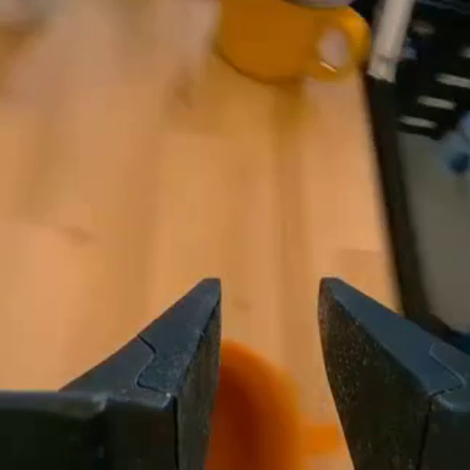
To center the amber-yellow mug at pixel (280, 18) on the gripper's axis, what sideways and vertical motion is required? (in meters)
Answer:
right 0.033 m, up 0.075 m
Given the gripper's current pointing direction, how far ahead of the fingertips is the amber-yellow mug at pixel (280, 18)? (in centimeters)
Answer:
30.9 cm
